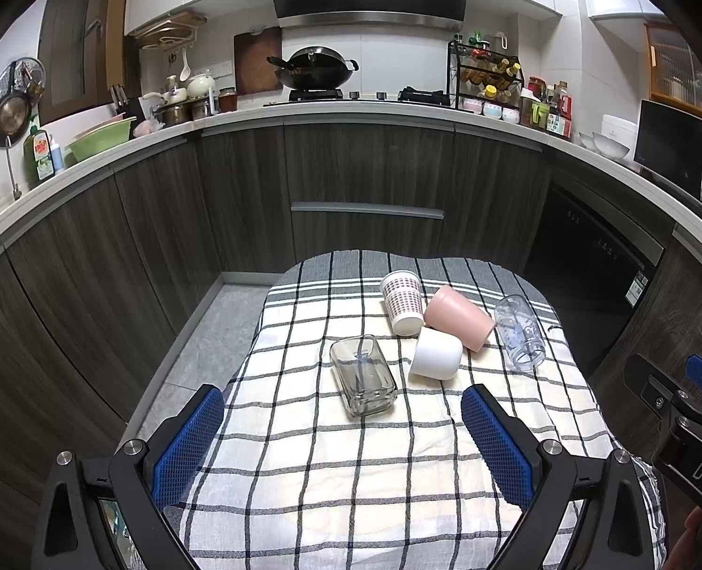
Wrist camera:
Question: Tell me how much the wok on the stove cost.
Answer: I can't tell what the wok cost from this photo.

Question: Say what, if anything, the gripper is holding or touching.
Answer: The gripper's jaws are open and aren't holding anything.

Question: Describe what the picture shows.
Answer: In a kitchen with dark wood-grain cabinets, several cups lie on their sides on a table covered with a checked cloth, with open black and blue gripper jaws in the foreground.

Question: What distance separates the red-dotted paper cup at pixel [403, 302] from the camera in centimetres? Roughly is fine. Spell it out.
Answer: Forty-five centimetres

